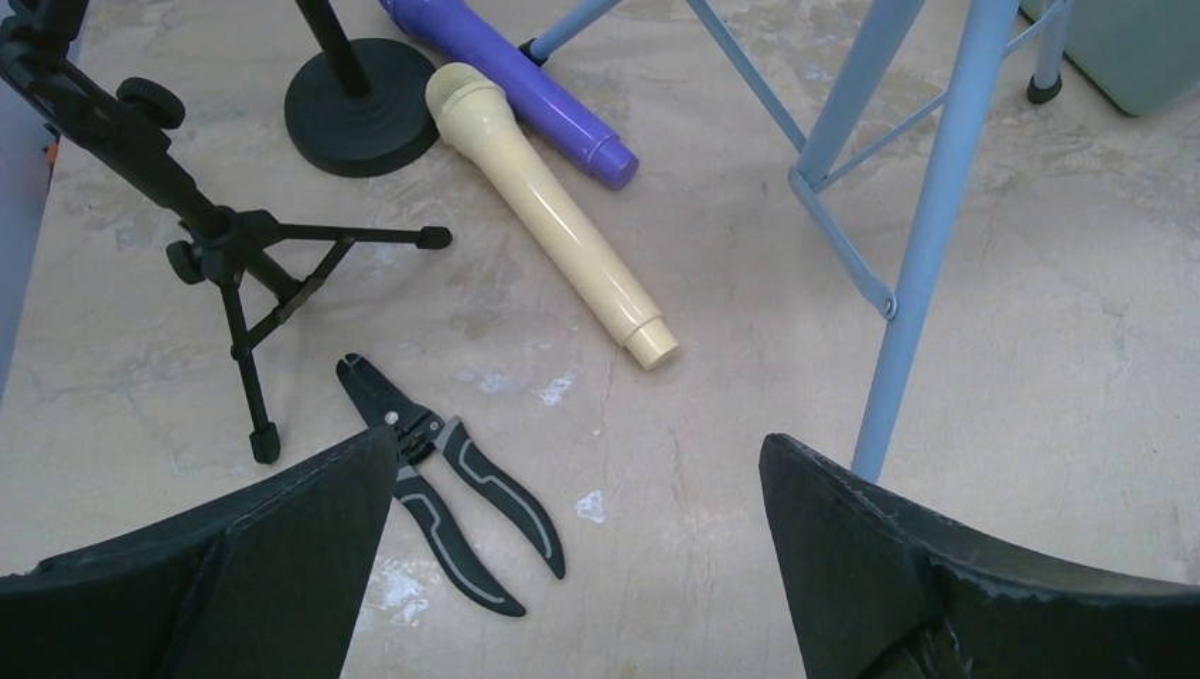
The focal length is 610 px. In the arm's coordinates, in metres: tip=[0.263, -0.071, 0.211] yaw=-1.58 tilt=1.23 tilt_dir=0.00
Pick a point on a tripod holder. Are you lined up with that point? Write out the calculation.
Tripod holder: pixel (113, 126)
Going straight down, the gripper lands at: (596, 526)
Offset right in the image ≈ -0.173 m
Offset up in the image ≈ 0.120 m
Image right, in the arm's axes = (cos(yaw), sin(yaw)) = (cos(-1.58), sin(-1.58)) = (-0.009, -1.000)
Image up, in the arm's axes = (-sin(yaw), cos(yaw)) = (1.000, -0.009)
Move = offset right × image right + offset up × image up = -0.173 × (-0.009, -1.000) + 0.120 × (1.000, -0.009) = (0.122, 0.172) m
New position = tip + move = (0.263, -0.071) + (0.122, 0.172) = (0.385, 0.101) m
Length of the move = √(0.122² + 0.172²) = 0.211 m
Lined up (within 0.02 m)? 0.211 ≥ 0.02, so no
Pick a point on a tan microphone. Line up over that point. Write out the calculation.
Tan microphone: pixel (464, 98)
Going straight down, the gripper lands at: (596, 526)
Offset right in the image ≈ -0.084 m
Offset up in the image ≈ 0.249 m
Image right, in the arm's axes = (cos(yaw), sin(yaw)) = (cos(-1.58), sin(-1.58)) = (-0.009, -1.000)
Image up, in the arm's axes = (-sin(yaw), cos(yaw)) = (1.000, -0.009)
Move = offset right × image right + offset up × image up = -0.084 × (-0.009, -1.000) + 0.249 × (1.000, -0.009) = (0.250, 0.082) m
New position = tip + move = (0.263, -0.071) + (0.250, 0.082) = (0.513, 0.011) m
Length of the move = √(0.250² + 0.082²) = 0.263 m
Lined up before the move (within 0.02 m)? 0.263 ≥ 0.02, so no
